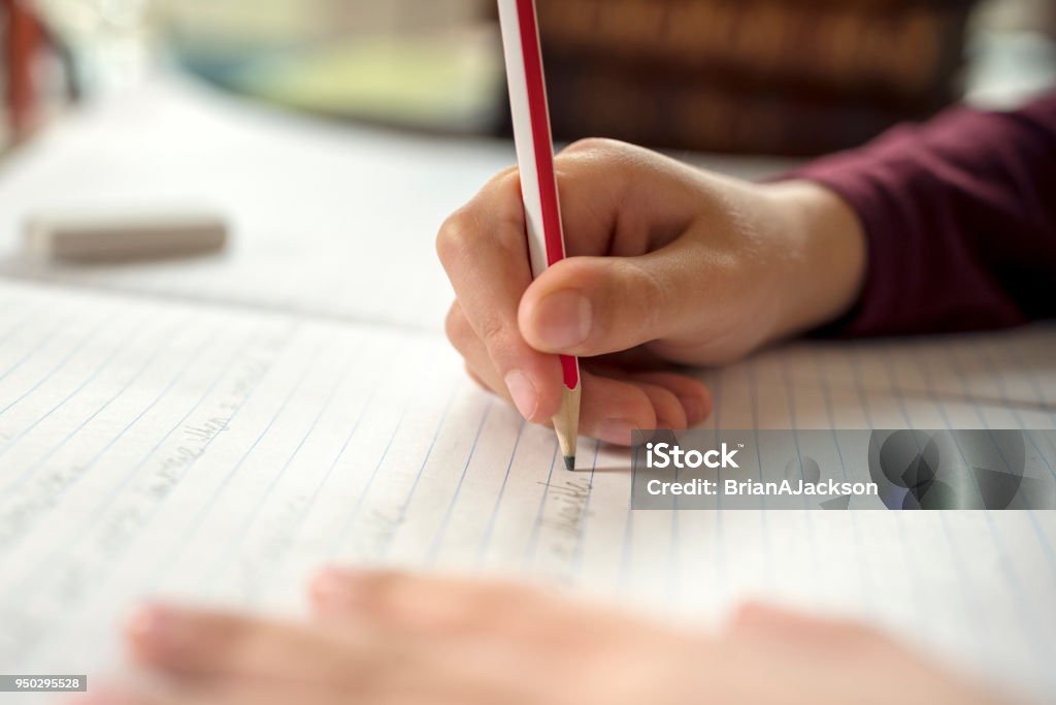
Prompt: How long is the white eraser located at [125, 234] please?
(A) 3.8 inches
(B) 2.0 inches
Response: B

